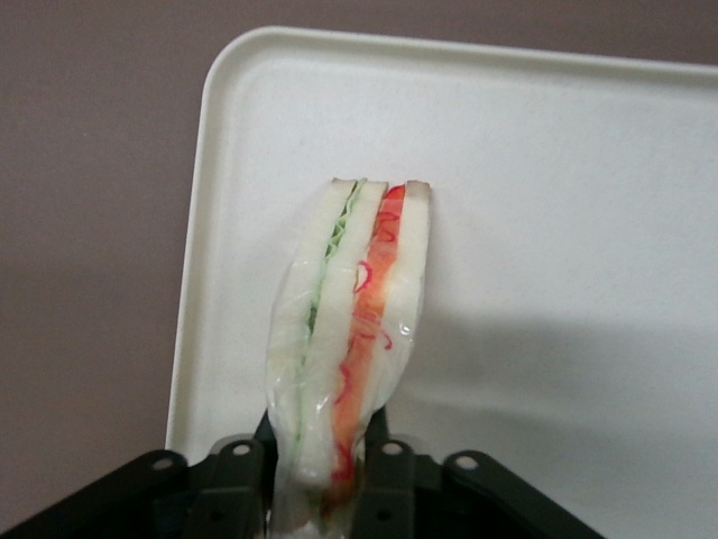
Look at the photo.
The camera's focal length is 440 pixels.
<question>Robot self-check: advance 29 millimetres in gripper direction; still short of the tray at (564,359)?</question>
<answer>Yes</answer>
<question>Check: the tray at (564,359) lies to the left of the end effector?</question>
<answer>No</answer>
